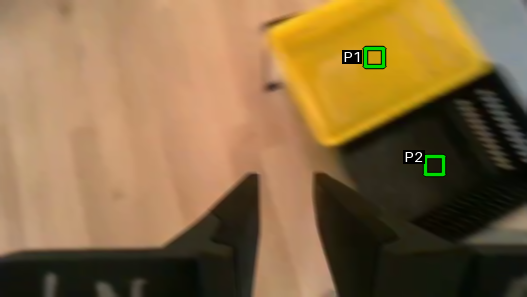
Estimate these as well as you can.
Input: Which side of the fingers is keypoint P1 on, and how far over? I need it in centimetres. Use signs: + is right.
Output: +11.0
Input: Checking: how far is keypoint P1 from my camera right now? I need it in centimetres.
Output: 29.4
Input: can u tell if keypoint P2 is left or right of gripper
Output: right
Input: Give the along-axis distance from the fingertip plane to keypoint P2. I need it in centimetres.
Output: 16.0
